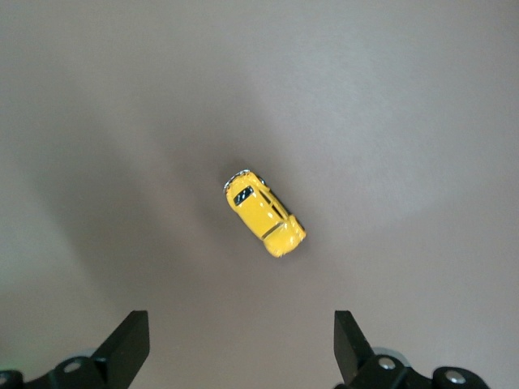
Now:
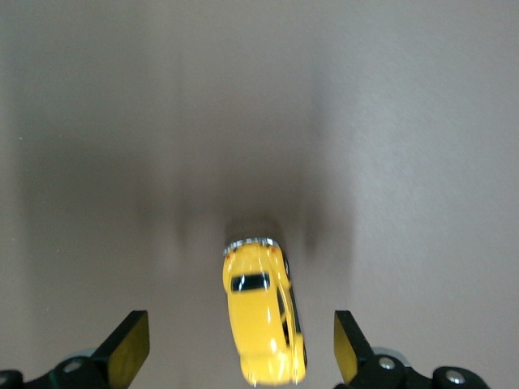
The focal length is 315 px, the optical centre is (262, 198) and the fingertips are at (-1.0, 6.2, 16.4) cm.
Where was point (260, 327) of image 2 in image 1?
[261, 215]
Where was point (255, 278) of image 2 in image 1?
[245, 191]
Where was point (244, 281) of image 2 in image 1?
[240, 196]
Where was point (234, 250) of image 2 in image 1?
[228, 187]
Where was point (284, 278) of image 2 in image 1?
[261, 185]
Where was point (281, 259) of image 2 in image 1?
[255, 176]
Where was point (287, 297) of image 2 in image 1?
[269, 194]
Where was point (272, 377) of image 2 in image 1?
[287, 244]
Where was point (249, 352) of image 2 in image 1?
[265, 234]
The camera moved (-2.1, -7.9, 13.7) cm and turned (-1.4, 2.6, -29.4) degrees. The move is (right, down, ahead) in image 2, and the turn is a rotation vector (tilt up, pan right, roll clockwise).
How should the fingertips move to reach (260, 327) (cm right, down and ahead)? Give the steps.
Match in image 1: (261, 215)
Lens distortion: small
Corrected for the turn = (261, 215) rotated by (1.4, -2.6, 29.4) degrees = (241, 201)
Disparity in y = 201 - 327 = -126 px
Pixels from centre = 201 - 198 = 3 px
Depth = (focal length × move down - pixels from centre × move ahead) / disparity = (315 × (-7.9) - 3 × 13.7) / (-126) = (-2488.5 - 41.1) / (-126) = -2529.6 / (-126) = 20.1 cm
Right of the camera = (x - centre x) × depth / focal length = (260 - 262) × 20.1 / 315 = -0.1 cm
Down from the camera = (y - centre y) × depth / focal length = (327 - 198) × 20.1 / 315 = 8.2 cm
From the fingertips = (right, down, depth) - fingertips = (-0.1, 8.2, 20.1) - (-1.0, 6.2, 16.4) = (0.9, 2.0, 3.7) cm
If I closed now, would that point be between the fingertips? no
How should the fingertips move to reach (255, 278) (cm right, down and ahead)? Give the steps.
Match in image 1: (245, 191)
Lens distortion: small
Corrected for the turn = (245, 191) rotated by (1.4, -2.6, 29.4) degrees = (239, 173)
Disparity in y = 173 - 278 = -105 px
Pixels from centre = 173 - 198 = -25 px
Depth = (focal length × move down - pixels from centre × move ahead) / disparity = (315 × (-7.9) - (-25) × 13.7) / (-105) = (-2488.5 - (-342.5)) / (-105) = -2146 / (-105) = 20.4 cm
Right of the camera = (x - centre x) × depth / focal length = (255 - 262) × 20.4 / 315 = -0.5 cm
Down from the camera = (y - centre y) × depth / focal length = (278 - 198) × 20.4 / 315 = 5.2 cm
From the fingertips = (right, down, depth) - fingertips = (-0.5, 5.2, 20.4) - (-1.0, 6.2, 16.4) = (0.5, -1.0, 4.0) cm
If I closed now, would that point be between the fingertips? no
